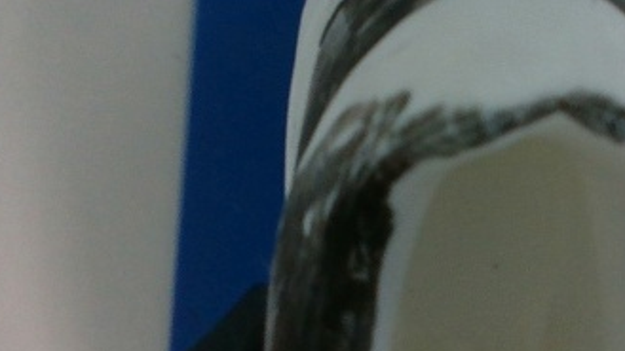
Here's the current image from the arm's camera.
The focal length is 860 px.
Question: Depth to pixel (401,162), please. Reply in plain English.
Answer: I'd estimate 73 millimetres.

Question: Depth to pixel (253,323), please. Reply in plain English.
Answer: I'd estimate 106 millimetres.

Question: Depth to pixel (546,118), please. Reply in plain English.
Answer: I'd estimate 70 millimetres.

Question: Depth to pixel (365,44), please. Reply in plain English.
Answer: I'd estimate 86 millimetres.

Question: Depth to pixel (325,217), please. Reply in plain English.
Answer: I'd estimate 76 millimetres.

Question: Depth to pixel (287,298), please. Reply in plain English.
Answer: I'd estimate 81 millimetres.

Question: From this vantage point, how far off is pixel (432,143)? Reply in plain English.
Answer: Close to 72 millimetres.

